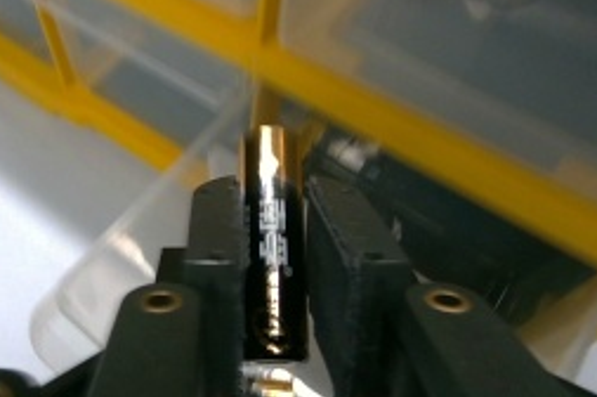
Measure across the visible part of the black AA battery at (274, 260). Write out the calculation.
Actual size ~ 4.0 cm
Opposite edges: (274, 126), (274, 360)
Size in pixels = 360 - 126 = 234 px
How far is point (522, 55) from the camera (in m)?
0.115
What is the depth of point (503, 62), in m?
0.119
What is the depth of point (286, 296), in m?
0.081
